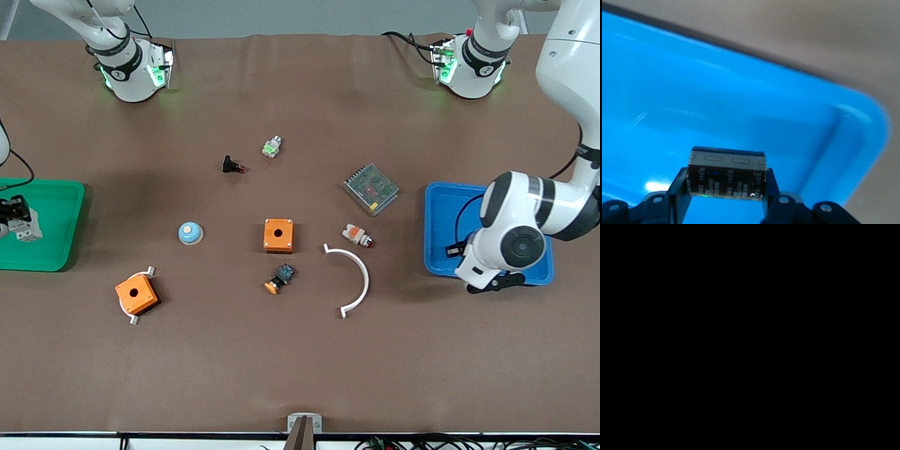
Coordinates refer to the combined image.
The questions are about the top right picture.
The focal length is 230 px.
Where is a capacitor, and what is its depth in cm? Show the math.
Position in the image: (727, 174)
Endpoints: (687, 170), (765, 177)
Apparent span = sqrt((765 - 687)**2 + (177 - 170)**2) = 78 px
True span ~ 4.5 cm
Depth = focal length * true span / apparent span = 230 * 4.5 / 78 = 13.3 cm
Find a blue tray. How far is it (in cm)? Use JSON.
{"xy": [626, 104], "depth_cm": 22.8}
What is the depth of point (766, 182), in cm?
13.8
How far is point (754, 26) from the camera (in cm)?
17.6
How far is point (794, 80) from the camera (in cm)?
15.5
